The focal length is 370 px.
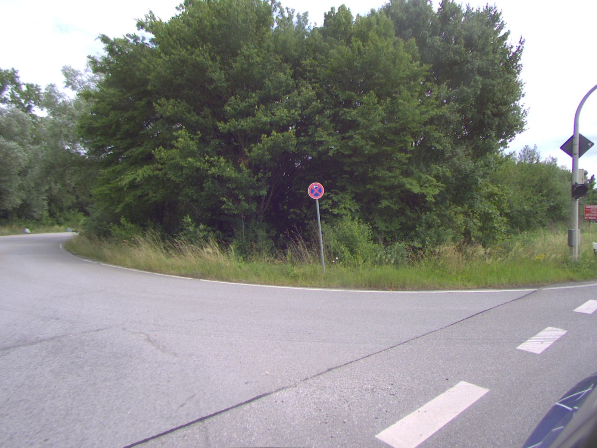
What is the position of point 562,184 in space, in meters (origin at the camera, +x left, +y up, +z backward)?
(-22.75, 3.27, -33.88)

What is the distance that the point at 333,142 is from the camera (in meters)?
12.1

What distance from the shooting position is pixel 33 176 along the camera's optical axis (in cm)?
2476

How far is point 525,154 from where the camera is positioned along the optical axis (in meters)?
36.3

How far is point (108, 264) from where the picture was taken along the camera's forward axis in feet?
41.7

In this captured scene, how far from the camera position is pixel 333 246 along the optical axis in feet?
35.9

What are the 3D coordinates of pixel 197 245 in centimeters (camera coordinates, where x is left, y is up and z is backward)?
(359, -75, -1299)

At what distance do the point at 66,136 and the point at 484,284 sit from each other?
2500 centimetres

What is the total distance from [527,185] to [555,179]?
6.17m

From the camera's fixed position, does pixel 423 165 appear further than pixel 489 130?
No

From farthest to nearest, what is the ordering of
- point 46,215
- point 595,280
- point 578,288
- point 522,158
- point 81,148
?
point 46,215
point 522,158
point 81,148
point 595,280
point 578,288

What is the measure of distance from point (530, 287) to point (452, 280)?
5.59 ft

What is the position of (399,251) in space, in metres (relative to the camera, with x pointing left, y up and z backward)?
(-2.99, -0.79, -11.35)

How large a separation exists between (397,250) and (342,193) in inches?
106

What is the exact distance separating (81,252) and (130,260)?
21.5ft

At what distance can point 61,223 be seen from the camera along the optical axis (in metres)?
49.2

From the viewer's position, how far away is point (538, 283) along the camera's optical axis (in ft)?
31.2

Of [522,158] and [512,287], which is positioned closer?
[512,287]

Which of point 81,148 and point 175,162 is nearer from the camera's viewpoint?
point 175,162

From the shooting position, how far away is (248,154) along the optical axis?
39.9 ft

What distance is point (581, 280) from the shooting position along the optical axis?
33.3 ft

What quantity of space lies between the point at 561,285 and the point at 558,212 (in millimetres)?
28469

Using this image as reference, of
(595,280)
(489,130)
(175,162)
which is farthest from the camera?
(489,130)
